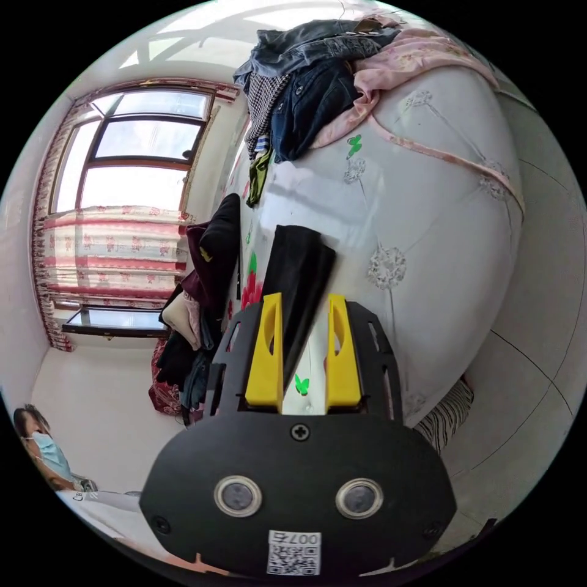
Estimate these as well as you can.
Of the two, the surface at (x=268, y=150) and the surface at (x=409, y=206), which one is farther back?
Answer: the surface at (x=268, y=150)
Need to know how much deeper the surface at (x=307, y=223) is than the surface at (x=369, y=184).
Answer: 3.3 inches
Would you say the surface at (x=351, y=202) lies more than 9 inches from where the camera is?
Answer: no
